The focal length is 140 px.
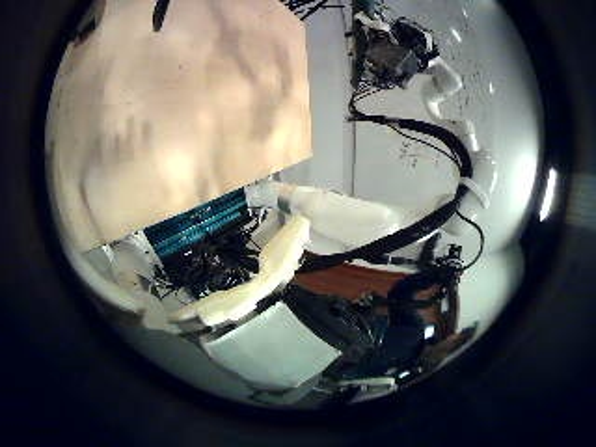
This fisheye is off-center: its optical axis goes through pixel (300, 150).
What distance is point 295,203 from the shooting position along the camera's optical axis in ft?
1.194

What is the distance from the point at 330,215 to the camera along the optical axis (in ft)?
0.928

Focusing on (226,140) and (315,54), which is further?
(315,54)

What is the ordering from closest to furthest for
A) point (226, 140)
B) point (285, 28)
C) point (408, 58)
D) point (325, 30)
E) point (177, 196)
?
1. point (408, 58)
2. point (177, 196)
3. point (226, 140)
4. point (285, 28)
5. point (325, 30)

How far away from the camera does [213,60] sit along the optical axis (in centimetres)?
27.0

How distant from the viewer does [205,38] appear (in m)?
0.235

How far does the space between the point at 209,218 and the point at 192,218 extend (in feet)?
0.169

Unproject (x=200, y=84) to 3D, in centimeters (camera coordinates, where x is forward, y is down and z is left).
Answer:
(25.5, -14.8, 22.3)

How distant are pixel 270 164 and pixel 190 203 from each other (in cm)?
28.6

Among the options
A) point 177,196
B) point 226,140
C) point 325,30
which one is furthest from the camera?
point 325,30

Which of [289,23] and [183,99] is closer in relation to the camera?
[183,99]

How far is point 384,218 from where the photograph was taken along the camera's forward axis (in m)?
0.229

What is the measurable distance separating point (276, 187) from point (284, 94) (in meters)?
0.352

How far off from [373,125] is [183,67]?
116.3 centimetres

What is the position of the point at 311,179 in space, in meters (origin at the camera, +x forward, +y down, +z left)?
(1.391, 0.287, -0.118)

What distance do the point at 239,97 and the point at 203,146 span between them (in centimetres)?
16.3

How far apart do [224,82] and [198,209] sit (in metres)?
0.347

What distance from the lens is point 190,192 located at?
0.253 metres

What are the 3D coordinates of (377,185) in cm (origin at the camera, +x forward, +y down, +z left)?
(106.7, 28.6, -64.0)

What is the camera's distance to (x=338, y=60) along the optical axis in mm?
1061

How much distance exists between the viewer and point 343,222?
0.263 m

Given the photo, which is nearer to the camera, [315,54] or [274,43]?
[274,43]

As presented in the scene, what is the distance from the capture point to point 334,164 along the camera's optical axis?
1254 mm
